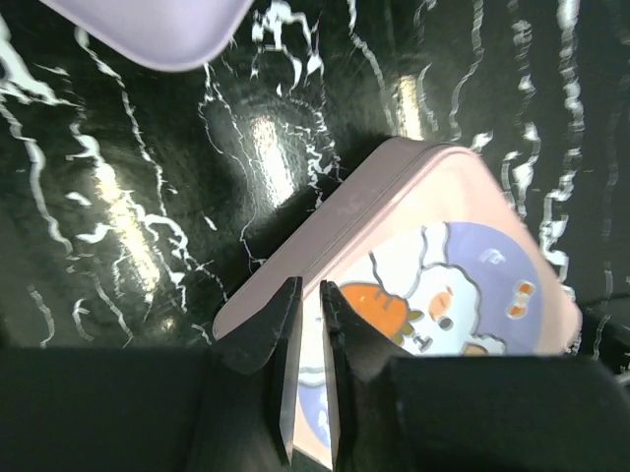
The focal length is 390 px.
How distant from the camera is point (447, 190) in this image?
19.2cm

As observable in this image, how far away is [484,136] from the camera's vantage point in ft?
0.846

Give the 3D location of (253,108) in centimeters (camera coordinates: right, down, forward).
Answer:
(-3.5, -7.3, 21.2)

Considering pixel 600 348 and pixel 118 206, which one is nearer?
pixel 118 206

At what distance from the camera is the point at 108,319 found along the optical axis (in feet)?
0.751

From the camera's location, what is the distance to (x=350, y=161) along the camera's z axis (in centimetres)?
23.8

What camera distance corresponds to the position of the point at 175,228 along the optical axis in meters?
0.222

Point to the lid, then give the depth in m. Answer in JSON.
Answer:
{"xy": [463, 256], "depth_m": 0.206}

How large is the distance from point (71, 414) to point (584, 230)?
0.371 meters

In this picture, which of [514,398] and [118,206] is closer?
[514,398]

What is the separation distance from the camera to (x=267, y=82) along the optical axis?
0.210 m

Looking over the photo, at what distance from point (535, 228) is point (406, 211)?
166 mm

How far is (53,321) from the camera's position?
221 mm

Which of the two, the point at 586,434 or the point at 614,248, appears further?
the point at 614,248

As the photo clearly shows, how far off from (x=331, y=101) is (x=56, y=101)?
141mm

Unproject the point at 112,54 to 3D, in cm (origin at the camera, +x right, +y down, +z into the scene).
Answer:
(-10.0, -9.1, 18.6)

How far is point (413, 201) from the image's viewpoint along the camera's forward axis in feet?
0.621

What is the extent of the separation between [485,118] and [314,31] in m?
0.127
